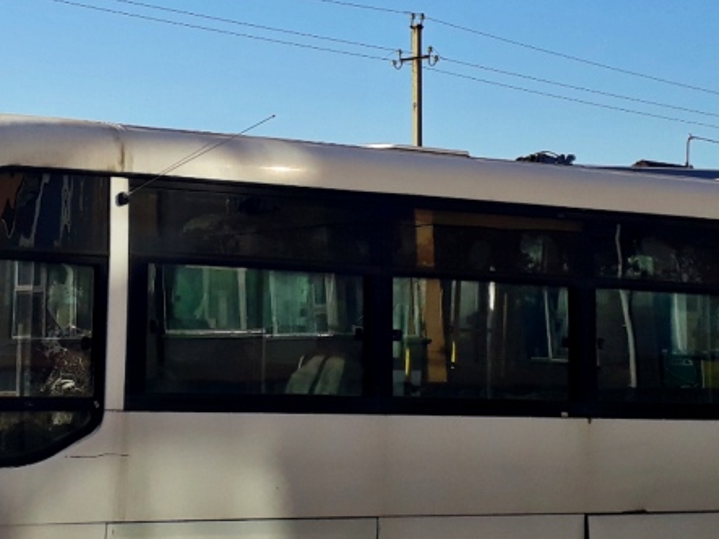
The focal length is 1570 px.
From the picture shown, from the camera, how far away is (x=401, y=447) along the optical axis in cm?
759

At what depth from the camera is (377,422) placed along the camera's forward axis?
7.52 metres

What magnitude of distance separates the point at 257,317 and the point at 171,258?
52 cm

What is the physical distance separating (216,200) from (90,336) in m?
0.91

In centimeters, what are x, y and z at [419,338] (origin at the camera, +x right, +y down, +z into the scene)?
(28, 33, 772)

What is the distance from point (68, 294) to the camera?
6.70 m

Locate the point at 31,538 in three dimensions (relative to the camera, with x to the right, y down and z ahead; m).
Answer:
(-1.37, 1.13, 6.50)

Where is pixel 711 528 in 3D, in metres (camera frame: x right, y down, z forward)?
(1.84, 1.36, 8.65)

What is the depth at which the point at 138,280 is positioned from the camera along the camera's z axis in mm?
6885

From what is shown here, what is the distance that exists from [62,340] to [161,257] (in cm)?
61

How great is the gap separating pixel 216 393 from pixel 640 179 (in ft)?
9.36

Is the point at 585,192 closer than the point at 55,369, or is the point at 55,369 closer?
the point at 55,369

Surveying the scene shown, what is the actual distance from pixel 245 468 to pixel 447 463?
1126 millimetres

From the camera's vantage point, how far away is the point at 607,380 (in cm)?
835

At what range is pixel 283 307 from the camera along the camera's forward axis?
7306mm

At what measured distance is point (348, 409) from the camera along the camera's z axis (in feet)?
24.4

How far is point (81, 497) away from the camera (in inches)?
262

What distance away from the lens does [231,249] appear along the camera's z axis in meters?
7.17

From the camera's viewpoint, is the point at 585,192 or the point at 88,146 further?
the point at 585,192

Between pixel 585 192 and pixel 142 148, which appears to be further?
pixel 585 192

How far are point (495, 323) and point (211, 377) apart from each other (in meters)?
1.65
